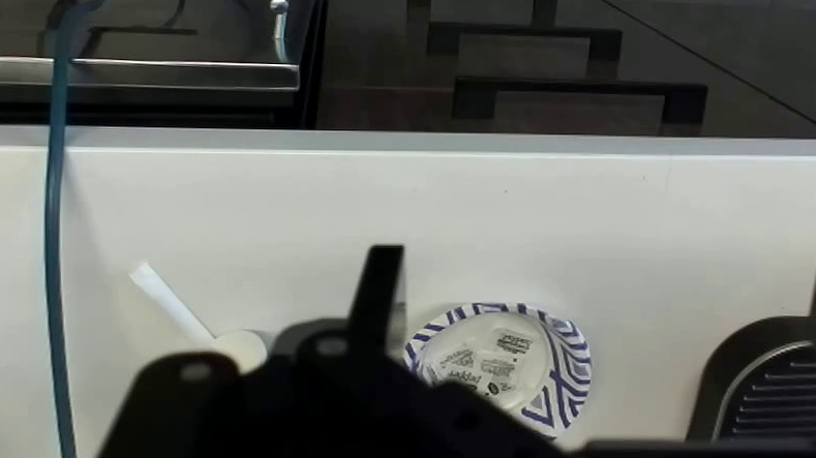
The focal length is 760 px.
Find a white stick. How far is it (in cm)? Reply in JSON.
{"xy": [148, 279], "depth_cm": 51.3}
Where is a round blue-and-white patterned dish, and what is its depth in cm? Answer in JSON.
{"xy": [547, 411], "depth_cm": 58.4}
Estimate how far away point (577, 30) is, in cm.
86.5
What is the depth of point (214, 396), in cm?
10.2
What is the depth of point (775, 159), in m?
0.55
